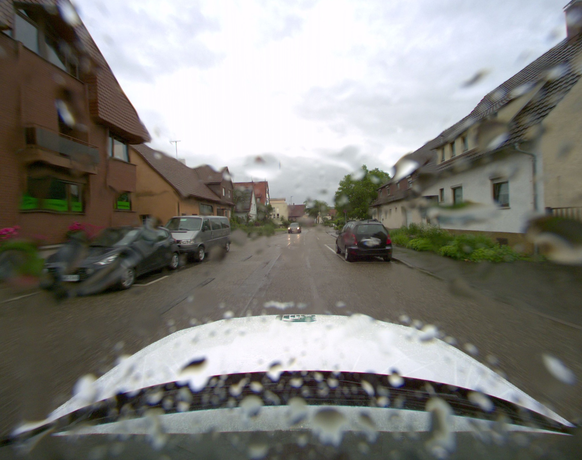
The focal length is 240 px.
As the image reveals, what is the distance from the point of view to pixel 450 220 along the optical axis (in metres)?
13.9

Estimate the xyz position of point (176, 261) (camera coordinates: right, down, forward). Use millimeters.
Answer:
(-3895, 1066, 8362)

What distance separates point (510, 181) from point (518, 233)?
2.01m

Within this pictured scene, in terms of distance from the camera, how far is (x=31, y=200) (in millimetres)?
9075

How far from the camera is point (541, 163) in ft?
27.0

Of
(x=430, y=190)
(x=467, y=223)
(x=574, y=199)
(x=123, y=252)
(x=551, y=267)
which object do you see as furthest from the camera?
(x=430, y=190)

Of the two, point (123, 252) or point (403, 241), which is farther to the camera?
point (403, 241)

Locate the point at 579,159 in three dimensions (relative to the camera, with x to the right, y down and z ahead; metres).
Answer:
(9.67, -2.35, 8.09)

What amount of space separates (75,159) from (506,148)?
18704 mm

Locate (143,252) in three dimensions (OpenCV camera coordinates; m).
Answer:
(-3.90, 0.58, 6.52)

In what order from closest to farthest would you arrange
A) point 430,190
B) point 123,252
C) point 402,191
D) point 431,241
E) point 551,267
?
1. point 123,252
2. point 551,267
3. point 431,241
4. point 430,190
5. point 402,191

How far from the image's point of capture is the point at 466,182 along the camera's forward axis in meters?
12.3

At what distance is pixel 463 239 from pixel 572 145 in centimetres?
457

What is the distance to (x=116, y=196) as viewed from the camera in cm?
1391

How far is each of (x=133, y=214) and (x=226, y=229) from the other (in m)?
5.97

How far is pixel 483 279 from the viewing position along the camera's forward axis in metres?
6.24

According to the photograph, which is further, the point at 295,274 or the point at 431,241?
the point at 431,241

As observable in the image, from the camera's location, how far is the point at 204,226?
11.1 meters

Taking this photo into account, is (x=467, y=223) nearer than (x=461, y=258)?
No

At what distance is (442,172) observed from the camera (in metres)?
14.4

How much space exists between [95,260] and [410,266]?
891 centimetres

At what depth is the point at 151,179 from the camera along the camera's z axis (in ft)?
62.8

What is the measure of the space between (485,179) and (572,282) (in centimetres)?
691
